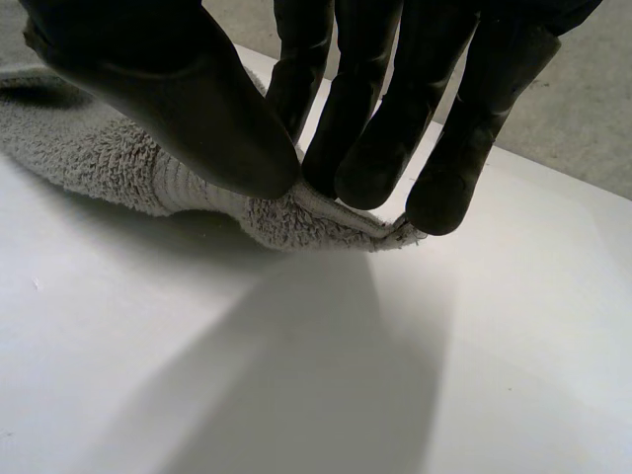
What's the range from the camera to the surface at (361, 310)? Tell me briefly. The depth of the surface at (361, 310) is 28.2 centimetres.
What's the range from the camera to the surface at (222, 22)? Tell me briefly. The depth of the surface at (222, 22) is 76.2 centimetres.
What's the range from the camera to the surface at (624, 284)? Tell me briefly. The depth of the surface at (624, 284) is 39.8 centimetres.
